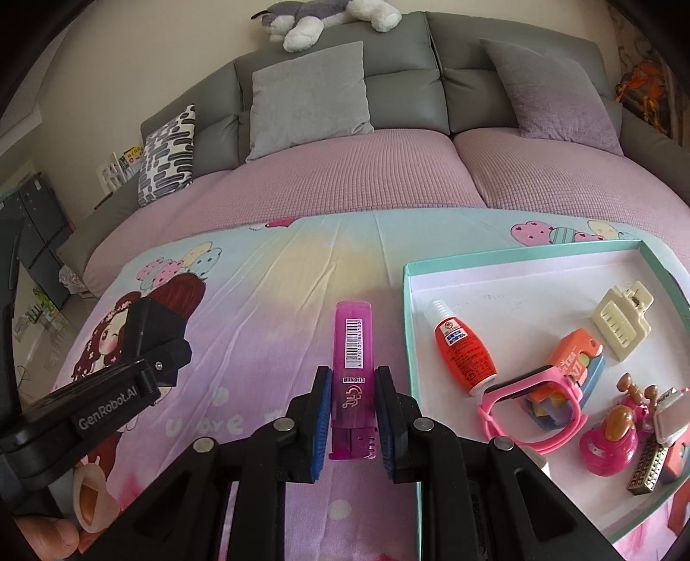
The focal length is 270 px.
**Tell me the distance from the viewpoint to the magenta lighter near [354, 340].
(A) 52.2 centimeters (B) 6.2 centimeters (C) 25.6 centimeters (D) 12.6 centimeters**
(D)

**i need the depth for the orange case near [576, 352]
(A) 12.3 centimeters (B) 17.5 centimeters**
(A)

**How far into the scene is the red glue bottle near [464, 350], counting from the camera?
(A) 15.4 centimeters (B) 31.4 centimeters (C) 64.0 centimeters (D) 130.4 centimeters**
(A)

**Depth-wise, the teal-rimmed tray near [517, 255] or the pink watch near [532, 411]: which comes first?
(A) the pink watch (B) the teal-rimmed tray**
(A)

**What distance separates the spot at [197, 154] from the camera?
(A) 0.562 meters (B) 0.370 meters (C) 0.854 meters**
(C)

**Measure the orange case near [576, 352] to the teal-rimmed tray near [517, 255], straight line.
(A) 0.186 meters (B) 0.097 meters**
(B)

